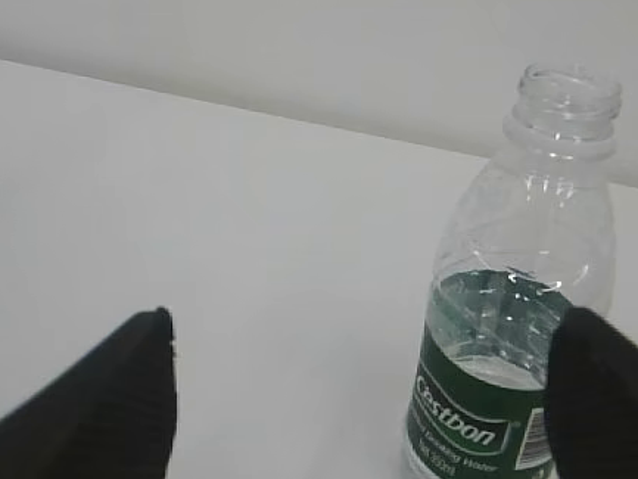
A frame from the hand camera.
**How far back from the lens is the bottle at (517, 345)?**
The depth of the bottle at (517, 345) is 222 mm.

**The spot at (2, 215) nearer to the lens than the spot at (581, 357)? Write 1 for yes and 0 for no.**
0

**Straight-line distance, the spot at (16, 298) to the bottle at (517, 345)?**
The actual distance between the spot at (16, 298) and the bottle at (517, 345) is close to 254 mm.

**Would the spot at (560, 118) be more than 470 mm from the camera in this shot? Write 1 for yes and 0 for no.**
0

